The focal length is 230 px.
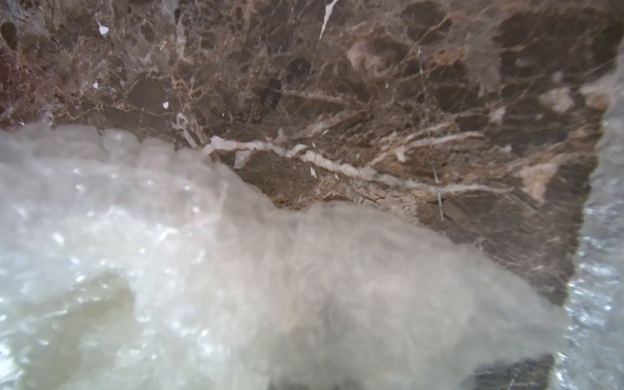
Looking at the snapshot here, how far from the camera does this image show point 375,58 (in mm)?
104

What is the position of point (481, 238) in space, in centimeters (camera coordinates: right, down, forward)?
(7.7, 1.9, 10.5)

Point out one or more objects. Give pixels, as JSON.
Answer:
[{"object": "wrap", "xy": [163, 276]}]

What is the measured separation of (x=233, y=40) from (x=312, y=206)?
0.292 feet

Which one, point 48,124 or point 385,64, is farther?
point 48,124

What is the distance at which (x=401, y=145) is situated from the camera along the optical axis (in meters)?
0.107

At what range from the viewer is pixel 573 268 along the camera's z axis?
0.318ft

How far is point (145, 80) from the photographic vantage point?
0.457 feet

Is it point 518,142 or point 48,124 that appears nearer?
point 518,142

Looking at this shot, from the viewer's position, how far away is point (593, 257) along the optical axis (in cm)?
9.4

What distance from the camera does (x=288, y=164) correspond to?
0.125m

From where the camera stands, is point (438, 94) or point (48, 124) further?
point (48, 124)

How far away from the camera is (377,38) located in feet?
0.334

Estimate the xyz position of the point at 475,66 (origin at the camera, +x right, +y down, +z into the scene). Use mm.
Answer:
(67, -49, 94)

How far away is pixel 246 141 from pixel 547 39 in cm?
13.4

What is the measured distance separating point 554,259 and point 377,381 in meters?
0.090

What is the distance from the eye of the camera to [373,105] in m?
0.107

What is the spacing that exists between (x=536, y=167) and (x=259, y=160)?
126mm
